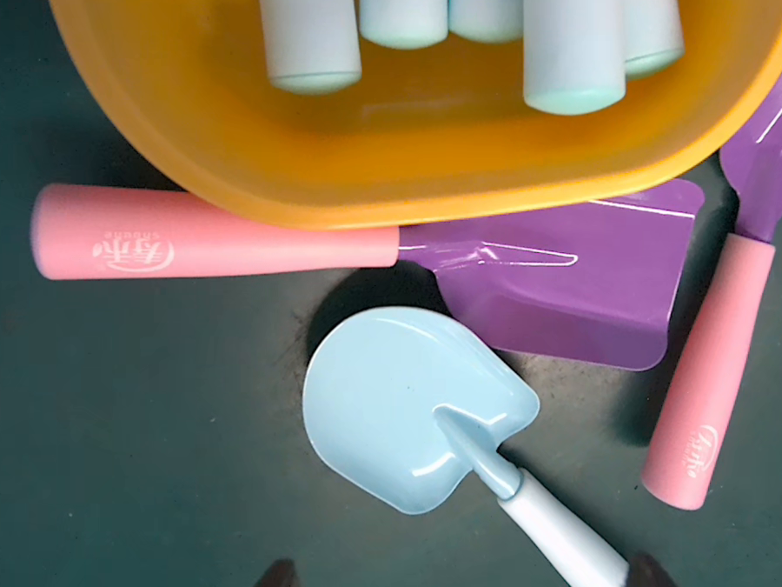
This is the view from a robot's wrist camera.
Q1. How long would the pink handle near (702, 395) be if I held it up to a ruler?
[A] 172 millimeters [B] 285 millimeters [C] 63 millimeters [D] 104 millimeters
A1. D

